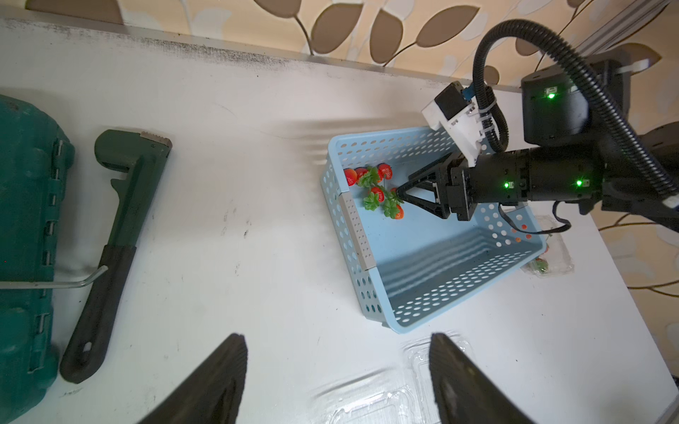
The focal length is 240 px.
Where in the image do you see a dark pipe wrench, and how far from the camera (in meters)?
[121,205], 0.238 meters

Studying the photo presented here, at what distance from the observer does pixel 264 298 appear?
272 mm

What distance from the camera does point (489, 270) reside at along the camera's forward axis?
329 millimetres

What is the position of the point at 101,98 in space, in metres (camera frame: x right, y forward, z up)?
(-0.281, 0.280, 0.124)

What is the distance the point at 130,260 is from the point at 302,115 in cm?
27.7

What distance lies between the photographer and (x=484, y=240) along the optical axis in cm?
41.3

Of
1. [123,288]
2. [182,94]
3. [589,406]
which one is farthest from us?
[589,406]

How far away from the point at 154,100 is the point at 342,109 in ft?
0.871

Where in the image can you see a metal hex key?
(55, 284)

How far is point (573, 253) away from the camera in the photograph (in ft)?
1.642

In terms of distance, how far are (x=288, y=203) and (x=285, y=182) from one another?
29 millimetres

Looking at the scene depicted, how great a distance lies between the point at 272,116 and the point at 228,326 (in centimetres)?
26.8

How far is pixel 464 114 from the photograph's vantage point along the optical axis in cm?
29.1

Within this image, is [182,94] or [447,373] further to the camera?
[182,94]

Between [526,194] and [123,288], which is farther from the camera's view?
[526,194]

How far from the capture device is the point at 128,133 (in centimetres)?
25.7

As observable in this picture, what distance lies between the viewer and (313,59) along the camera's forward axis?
0.433 m

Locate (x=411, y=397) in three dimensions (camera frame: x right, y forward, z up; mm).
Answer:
(90, 293, -217)

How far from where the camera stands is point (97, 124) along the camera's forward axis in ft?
0.883
